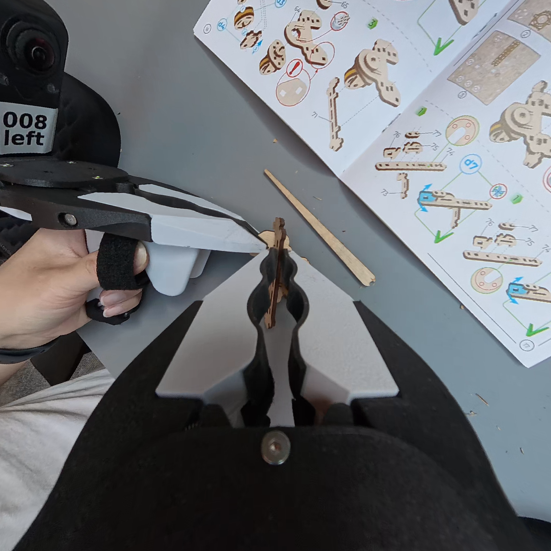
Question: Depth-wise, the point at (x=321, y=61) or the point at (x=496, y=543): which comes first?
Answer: The point at (x=496, y=543).

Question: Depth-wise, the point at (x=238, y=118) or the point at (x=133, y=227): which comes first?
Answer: The point at (x=133, y=227).

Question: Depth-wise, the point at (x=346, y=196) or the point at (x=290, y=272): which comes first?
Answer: The point at (x=290, y=272).

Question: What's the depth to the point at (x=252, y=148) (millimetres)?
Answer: Roughly 176mm.

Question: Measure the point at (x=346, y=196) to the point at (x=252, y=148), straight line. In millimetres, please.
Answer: Roughly 75mm.

